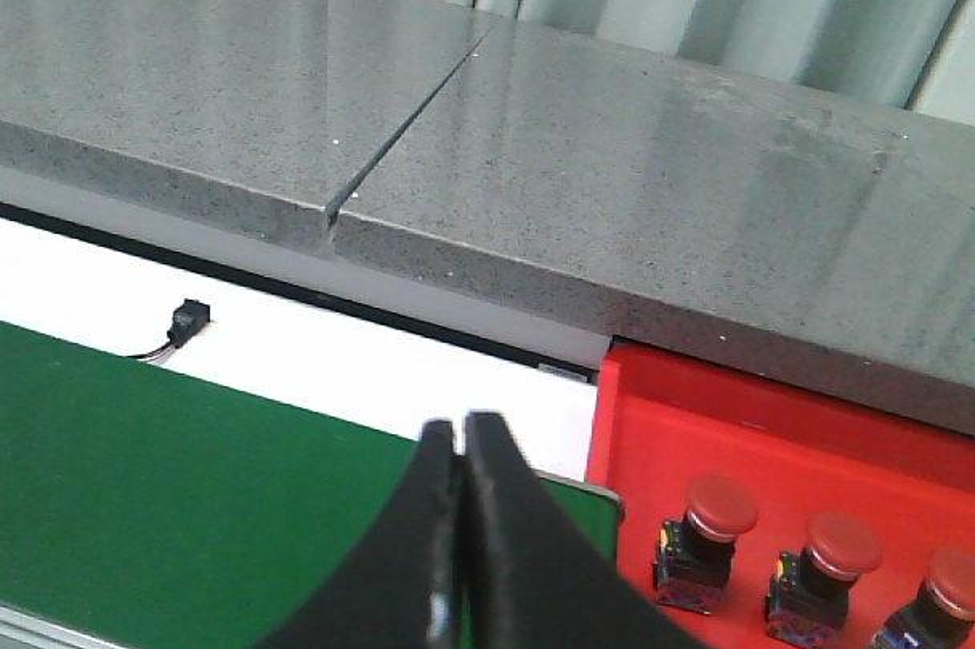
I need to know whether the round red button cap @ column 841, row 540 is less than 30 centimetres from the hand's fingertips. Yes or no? No
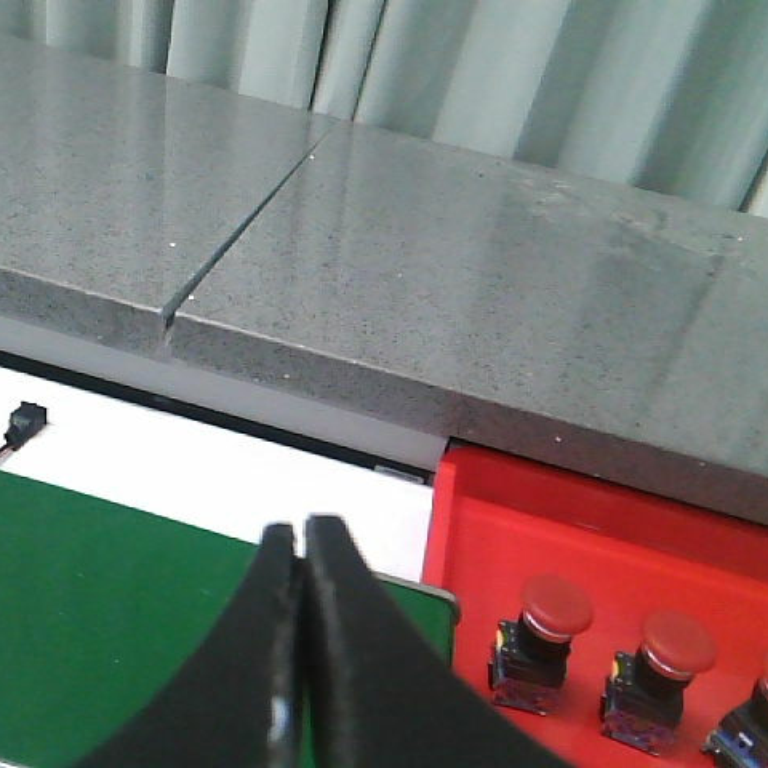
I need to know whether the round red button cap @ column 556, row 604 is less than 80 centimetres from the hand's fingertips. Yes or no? Yes
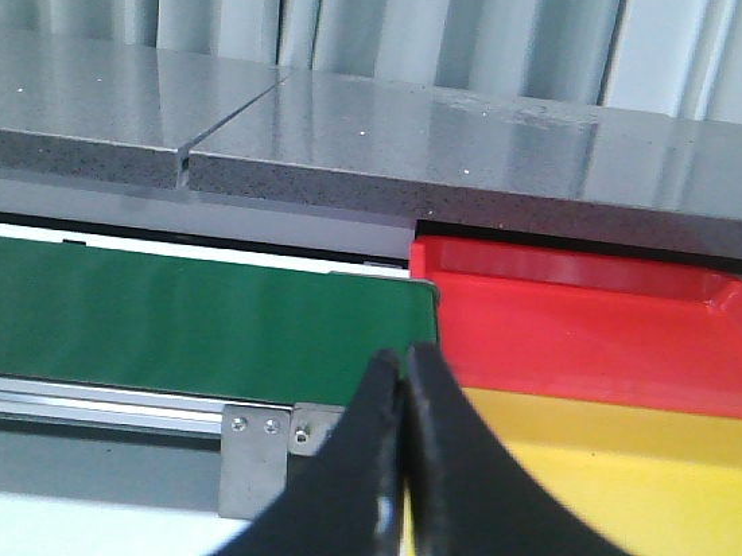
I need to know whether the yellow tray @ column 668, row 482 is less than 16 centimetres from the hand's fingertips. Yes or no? No
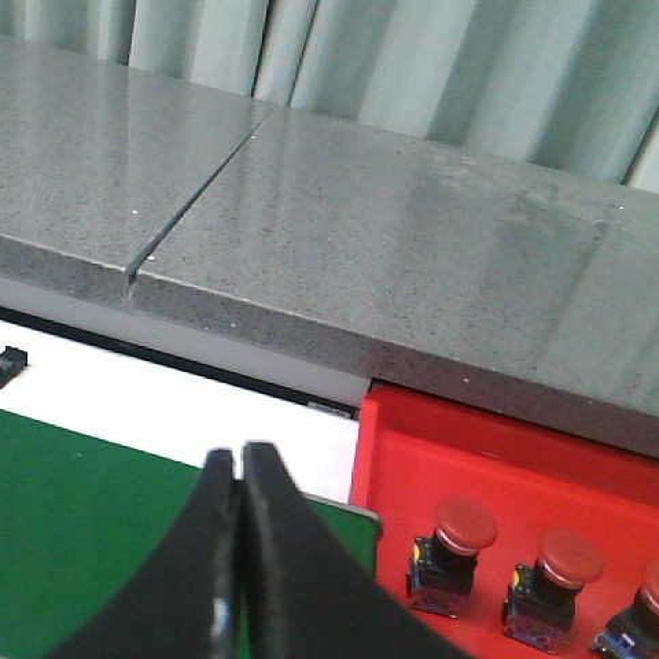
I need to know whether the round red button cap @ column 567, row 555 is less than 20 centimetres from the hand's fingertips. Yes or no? No
